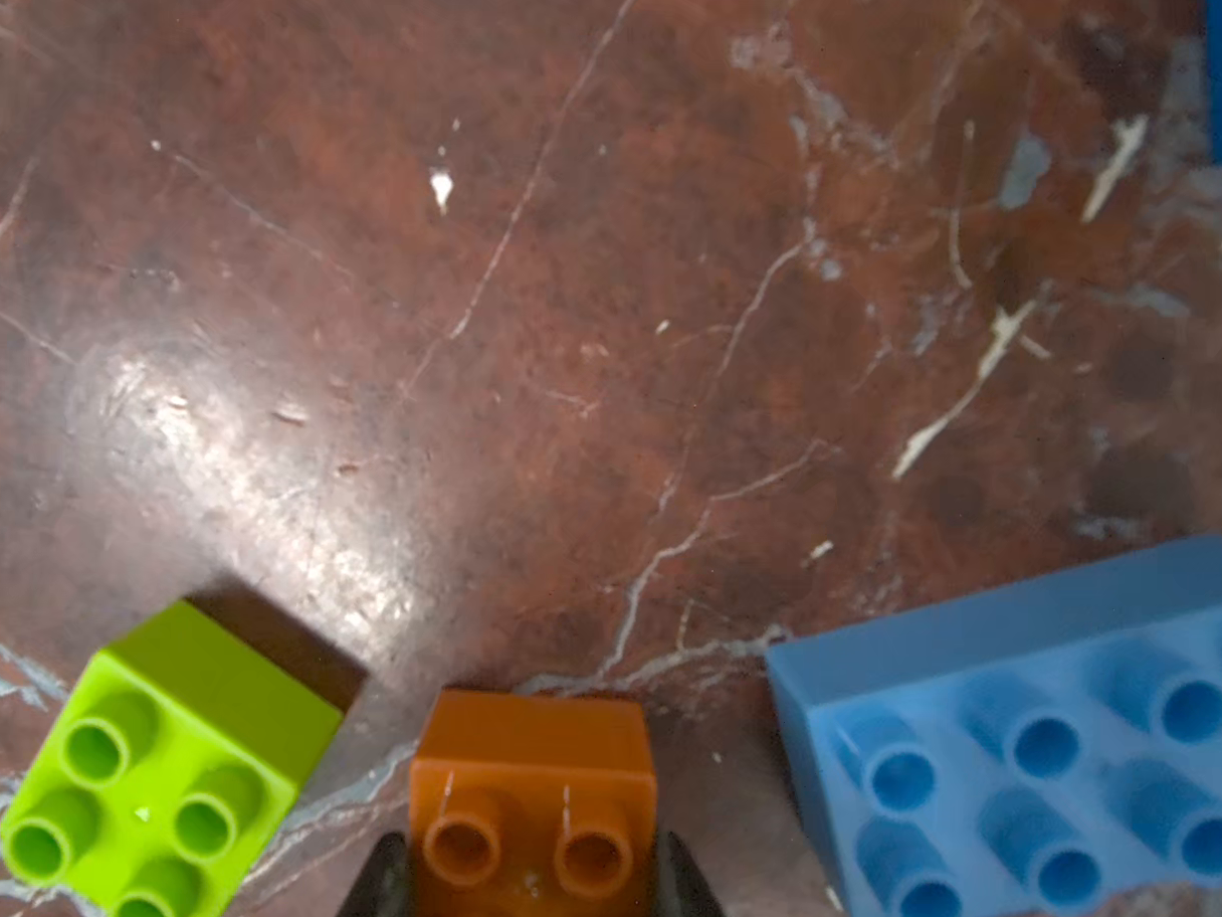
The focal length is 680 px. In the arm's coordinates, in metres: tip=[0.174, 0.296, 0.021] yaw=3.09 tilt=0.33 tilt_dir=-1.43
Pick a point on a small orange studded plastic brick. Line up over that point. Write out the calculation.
Small orange studded plastic brick: pixel (532, 774)
Going straight down, the gripper lands at: (528, 861)
Offset right in the picture ≈ 0.000 m
Offset up in the picture ≈ 0.015 m
Picture right, in the arm's axes = (cos(yaw), sin(yaw)) = (cos(3.09), sin(3.09)) = (-0.999, 0.052)
Picture up, in the arm's axes = (-sin(yaw), cos(yaw)) = (-0.052, -0.999)
Move = offset right × picture right + offset up × picture up = 0.000 × (-0.999, 0.052) + 0.015 × (-0.052, -0.999) = (-0.001, -0.015) m
Target = tip + move = (0.174, 0.296) + (-0.001, -0.015) = (0.173, 0.281) m
Length of the move = √((-0.001)² + (-0.015)²) = 0.015 m
Already lined up (within 0.02 m)? 0.015 < 0.02, so yes
